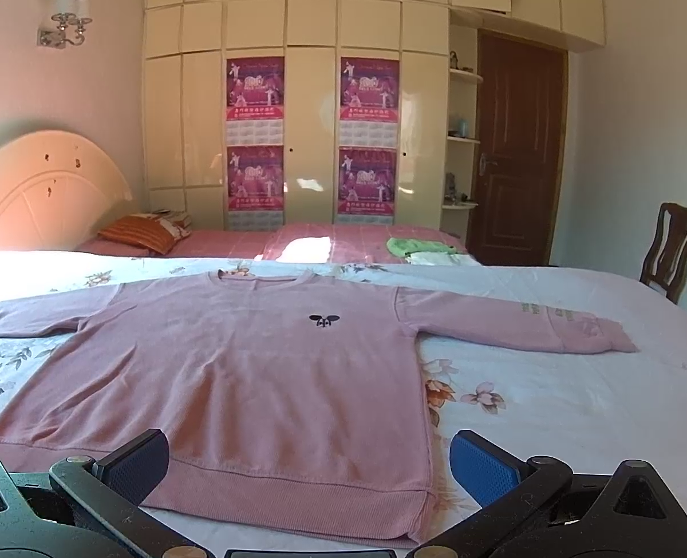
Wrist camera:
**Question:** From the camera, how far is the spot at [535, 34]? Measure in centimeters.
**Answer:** ~266.2 cm

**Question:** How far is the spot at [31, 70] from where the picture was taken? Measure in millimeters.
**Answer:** ~1392 mm

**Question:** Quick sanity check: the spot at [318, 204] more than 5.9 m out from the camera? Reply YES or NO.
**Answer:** NO

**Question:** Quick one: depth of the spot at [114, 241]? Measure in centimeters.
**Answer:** ~189.2 cm

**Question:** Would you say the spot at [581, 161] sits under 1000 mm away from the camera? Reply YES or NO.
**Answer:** NO

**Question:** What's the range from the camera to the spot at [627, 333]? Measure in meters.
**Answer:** ~0.545 m

